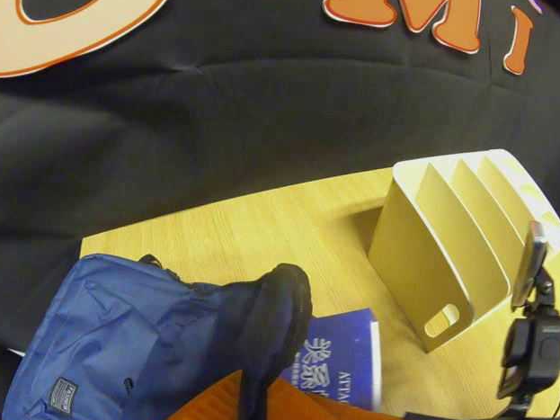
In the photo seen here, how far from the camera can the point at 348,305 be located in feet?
1.383

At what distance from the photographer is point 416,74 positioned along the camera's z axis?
1.424 ft

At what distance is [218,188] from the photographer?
529mm

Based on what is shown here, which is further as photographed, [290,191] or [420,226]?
[290,191]

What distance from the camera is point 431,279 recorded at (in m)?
0.332

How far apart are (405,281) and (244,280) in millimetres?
259

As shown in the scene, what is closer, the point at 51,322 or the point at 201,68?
the point at 51,322

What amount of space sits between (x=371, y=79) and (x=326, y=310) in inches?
16.94

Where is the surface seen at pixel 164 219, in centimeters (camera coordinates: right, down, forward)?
(-23.1, 1.7, 54.8)

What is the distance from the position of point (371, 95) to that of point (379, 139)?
0.134 metres

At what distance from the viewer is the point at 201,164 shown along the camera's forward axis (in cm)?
45.9

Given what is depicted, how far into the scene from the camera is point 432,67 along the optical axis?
1.410ft

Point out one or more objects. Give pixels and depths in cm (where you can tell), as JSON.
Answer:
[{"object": "blue-covered book", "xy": [337, 361]}, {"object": "wooden table", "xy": [256, 233], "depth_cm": 53.2}, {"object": "blue schoolbag", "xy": [122, 355], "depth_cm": 22.7}, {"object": "cream bookshelf", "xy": [446, 247]}]

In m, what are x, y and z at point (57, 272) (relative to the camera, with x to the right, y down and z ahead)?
(-0.452, 0.127, 0.447)

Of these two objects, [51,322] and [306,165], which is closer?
[51,322]

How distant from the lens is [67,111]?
0.902 ft

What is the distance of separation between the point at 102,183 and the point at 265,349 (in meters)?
0.404

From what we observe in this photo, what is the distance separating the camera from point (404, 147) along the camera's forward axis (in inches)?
24.33
